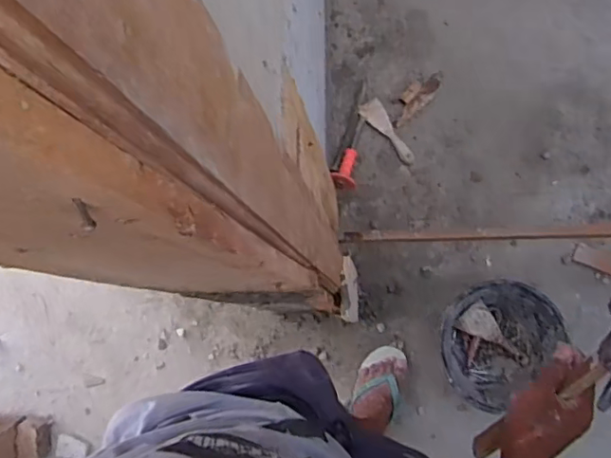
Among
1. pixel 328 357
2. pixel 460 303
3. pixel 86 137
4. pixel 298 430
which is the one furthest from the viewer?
pixel 328 357

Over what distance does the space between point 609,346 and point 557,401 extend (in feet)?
0.285

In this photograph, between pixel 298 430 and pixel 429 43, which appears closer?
pixel 298 430

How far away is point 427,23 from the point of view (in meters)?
1.620

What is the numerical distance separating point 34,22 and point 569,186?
59.75 inches

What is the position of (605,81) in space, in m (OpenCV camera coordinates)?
(0.792, -0.391, 1.490)

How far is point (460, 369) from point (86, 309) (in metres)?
0.964

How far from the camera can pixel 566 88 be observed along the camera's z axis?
4.965ft

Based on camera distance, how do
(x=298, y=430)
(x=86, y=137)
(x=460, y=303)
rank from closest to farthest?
(x=86, y=137) → (x=298, y=430) → (x=460, y=303)

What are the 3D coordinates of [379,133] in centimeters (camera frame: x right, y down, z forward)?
(19.8, -25.7, 156.9)

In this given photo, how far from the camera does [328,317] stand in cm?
148.2

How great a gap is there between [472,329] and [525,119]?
0.587m

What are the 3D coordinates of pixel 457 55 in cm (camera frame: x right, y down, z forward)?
(42.1, -48.1, 159.8)

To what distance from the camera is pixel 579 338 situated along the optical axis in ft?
4.937

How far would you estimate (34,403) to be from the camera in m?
1.554

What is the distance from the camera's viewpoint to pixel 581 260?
142.8 centimetres

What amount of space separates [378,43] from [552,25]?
0.484 meters

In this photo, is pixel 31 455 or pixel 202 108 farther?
pixel 31 455

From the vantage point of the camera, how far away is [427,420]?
1424 millimetres

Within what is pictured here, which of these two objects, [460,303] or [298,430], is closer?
[298,430]

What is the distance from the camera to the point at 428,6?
1621mm

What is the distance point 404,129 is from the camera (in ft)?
5.116

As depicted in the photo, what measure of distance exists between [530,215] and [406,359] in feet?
1.767
